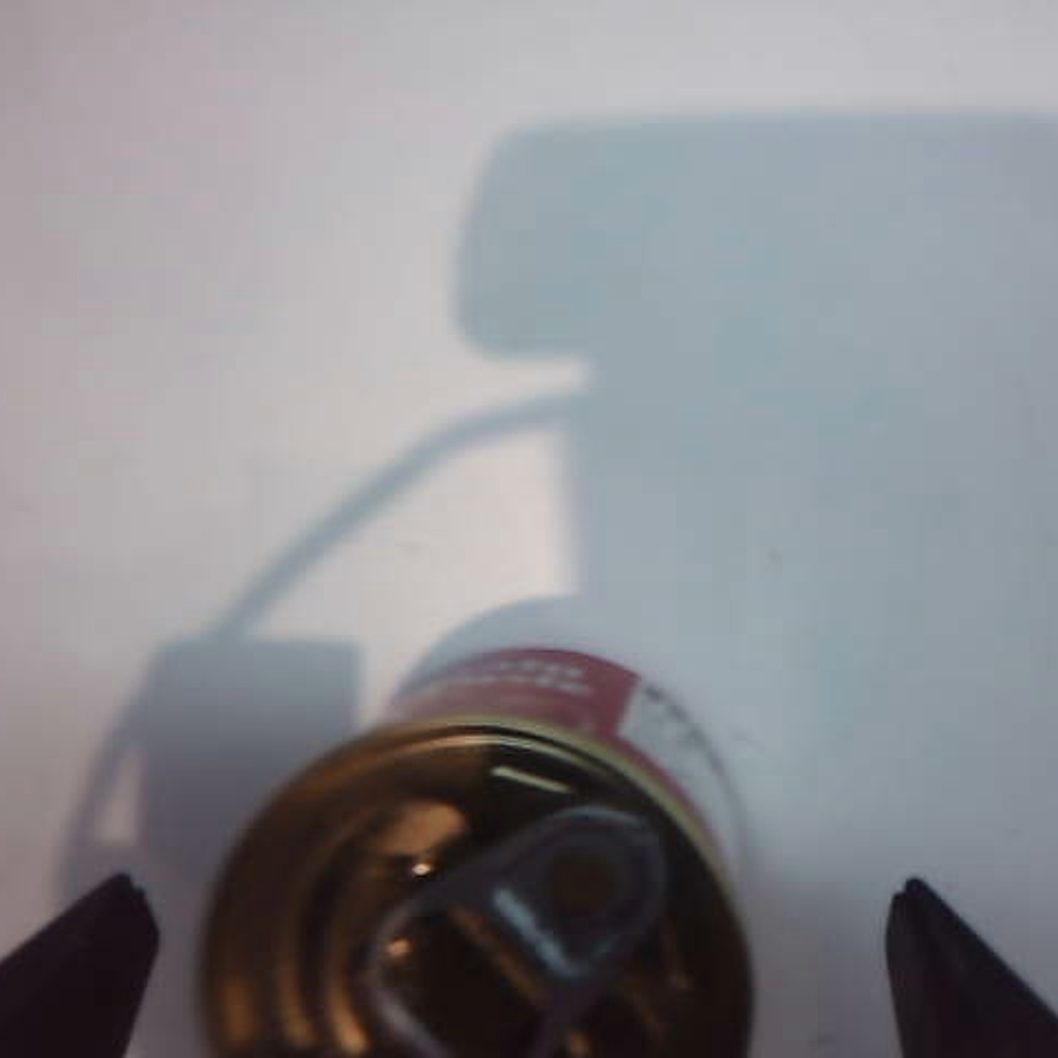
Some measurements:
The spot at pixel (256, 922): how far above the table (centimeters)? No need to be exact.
~4 cm
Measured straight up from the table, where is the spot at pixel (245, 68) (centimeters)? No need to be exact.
~0 cm
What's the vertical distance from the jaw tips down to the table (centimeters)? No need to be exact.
~4 cm
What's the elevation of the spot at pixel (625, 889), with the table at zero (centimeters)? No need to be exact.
~4 cm
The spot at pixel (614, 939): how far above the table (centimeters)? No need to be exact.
~4 cm
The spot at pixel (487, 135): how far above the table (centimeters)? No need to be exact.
~0 cm
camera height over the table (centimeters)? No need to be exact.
~13 cm
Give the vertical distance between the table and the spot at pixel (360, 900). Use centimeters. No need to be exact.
~4 cm
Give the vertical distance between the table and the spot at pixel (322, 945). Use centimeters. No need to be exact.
~4 cm
